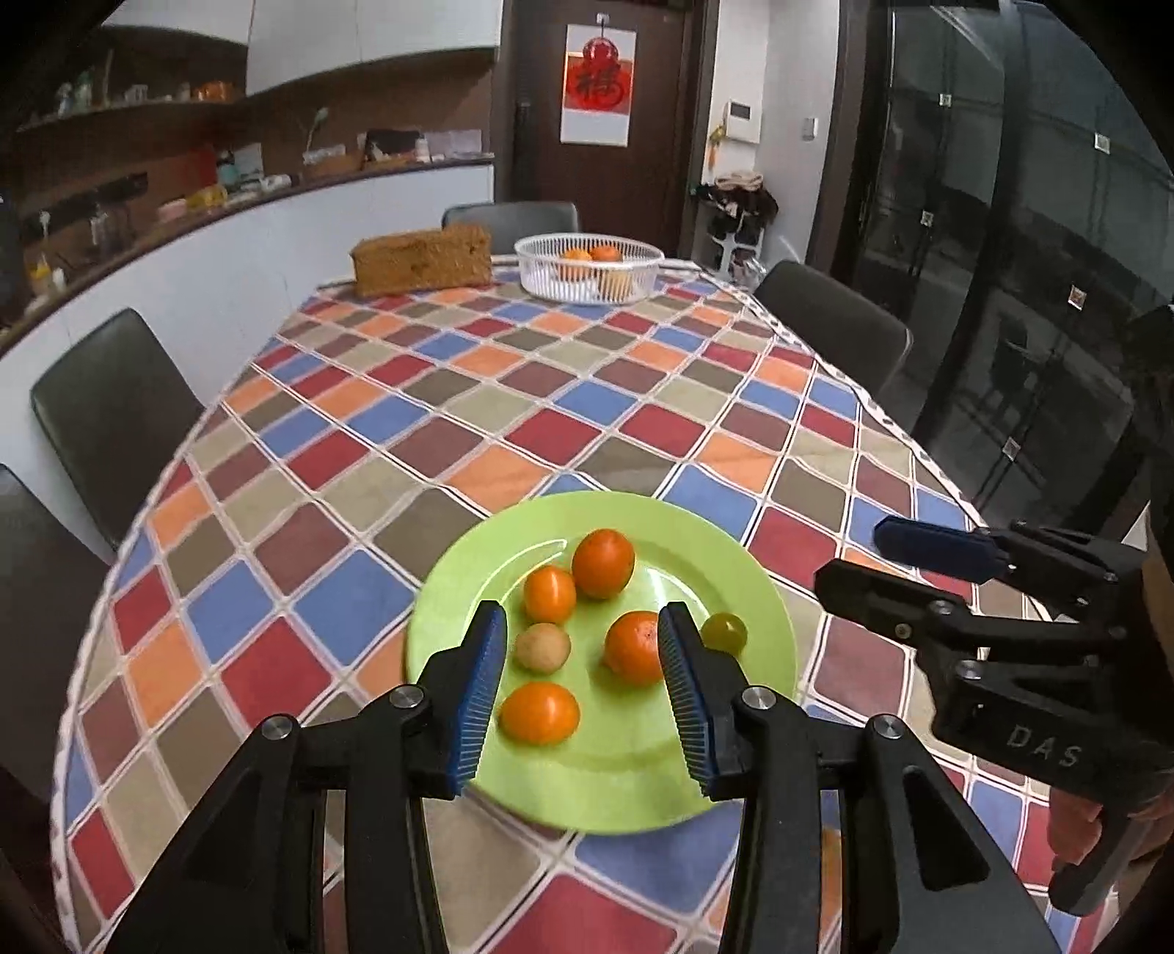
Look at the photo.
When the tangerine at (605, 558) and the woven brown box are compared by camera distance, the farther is the woven brown box.
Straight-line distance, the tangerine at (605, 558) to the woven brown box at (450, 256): 68 centimeters.
